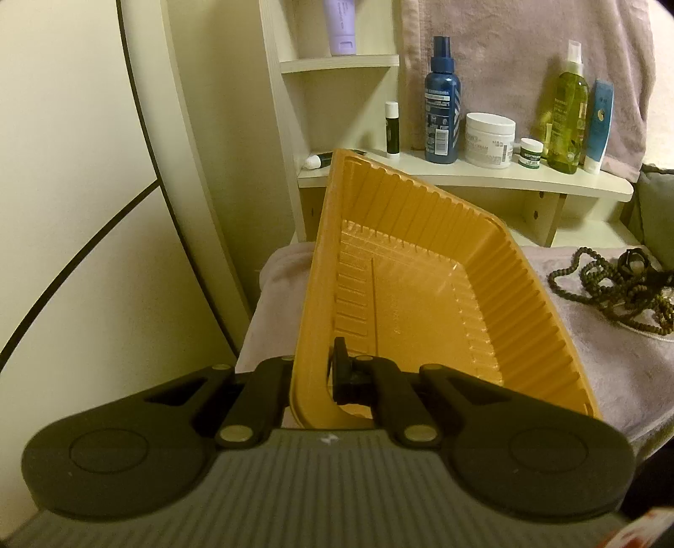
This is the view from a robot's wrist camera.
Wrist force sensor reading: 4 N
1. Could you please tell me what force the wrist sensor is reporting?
It reports 4 N.
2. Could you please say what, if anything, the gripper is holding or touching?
A yellow-orange plastic tray.
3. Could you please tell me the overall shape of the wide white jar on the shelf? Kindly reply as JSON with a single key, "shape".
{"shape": "cylindrical"}
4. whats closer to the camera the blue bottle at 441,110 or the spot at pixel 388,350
Closer: the spot at pixel 388,350
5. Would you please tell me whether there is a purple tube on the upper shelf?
Yes, there is.
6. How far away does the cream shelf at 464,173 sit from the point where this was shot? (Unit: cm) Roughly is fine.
About 32cm.
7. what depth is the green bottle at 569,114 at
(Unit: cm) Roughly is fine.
It's 27cm away.
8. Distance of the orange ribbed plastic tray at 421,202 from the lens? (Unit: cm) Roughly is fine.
About 30cm.
